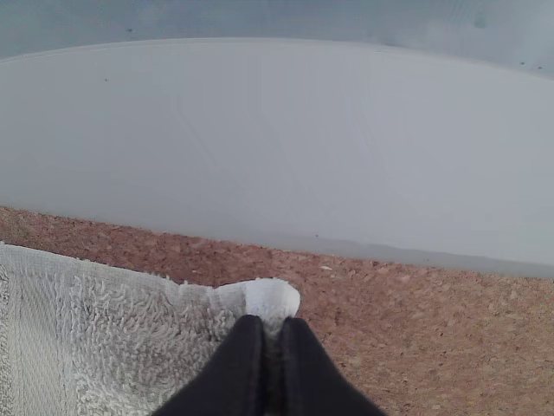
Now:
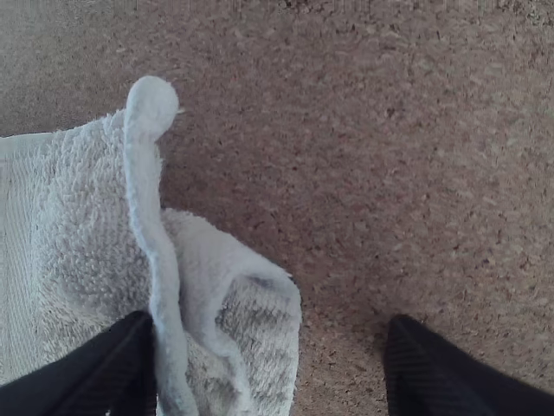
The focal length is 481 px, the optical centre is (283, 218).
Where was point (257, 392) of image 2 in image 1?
out of view
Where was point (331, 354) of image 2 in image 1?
out of view
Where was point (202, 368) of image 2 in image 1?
out of view
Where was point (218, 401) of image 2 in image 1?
out of view
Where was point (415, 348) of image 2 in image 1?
on the gripper
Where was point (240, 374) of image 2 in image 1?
out of view
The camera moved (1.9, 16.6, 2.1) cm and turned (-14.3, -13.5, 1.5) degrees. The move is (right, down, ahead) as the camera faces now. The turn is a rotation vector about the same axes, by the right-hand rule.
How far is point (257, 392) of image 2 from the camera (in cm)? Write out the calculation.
Match in image 1: out of view, so can't triangulate
Depth ≈ 11.0 cm
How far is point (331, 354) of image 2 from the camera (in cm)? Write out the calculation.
Match in image 1: out of view, so can't triangulate
Depth ≈ 11.0 cm
